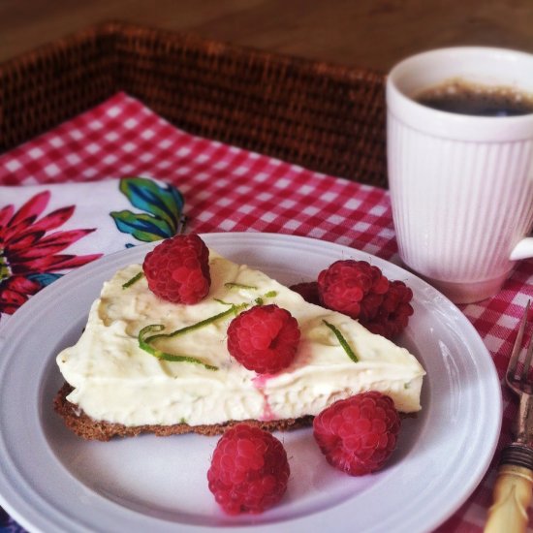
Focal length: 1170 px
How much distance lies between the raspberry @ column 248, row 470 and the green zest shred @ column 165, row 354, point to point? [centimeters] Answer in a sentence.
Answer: As the crow flies, the raspberry @ column 248, row 470 to the green zest shred @ column 165, row 354 is 4.5 cm.
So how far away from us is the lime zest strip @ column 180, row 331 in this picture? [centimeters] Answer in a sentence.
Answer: The range from the camera to the lime zest strip @ column 180, row 331 is 33.3 cm.
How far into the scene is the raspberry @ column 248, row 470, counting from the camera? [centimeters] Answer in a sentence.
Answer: The range from the camera to the raspberry @ column 248, row 470 is 29.8 cm.
